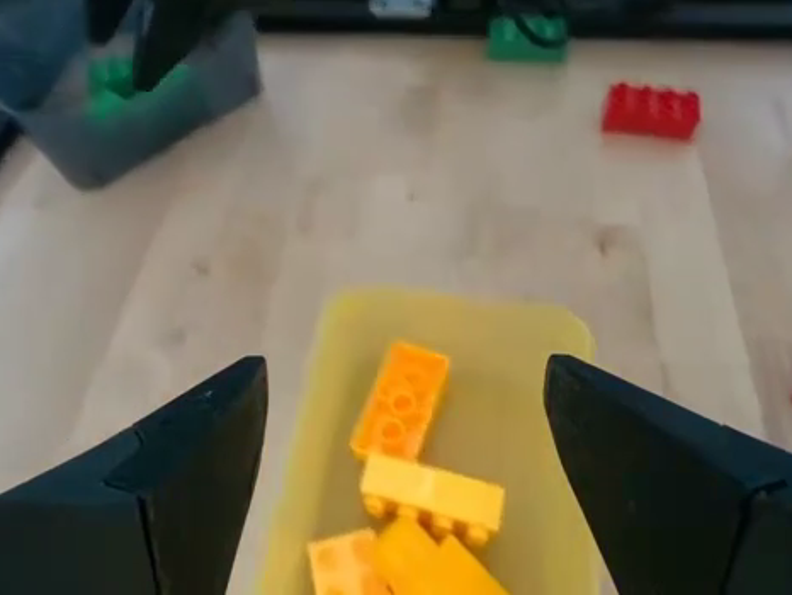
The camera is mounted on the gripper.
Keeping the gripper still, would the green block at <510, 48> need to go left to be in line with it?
Yep
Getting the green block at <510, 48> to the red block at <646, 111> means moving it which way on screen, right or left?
Right
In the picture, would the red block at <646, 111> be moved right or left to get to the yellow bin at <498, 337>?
Left
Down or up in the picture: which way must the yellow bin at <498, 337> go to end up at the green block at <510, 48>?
Up
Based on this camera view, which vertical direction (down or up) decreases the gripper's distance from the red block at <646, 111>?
Up
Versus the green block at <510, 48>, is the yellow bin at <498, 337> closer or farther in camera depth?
Closer
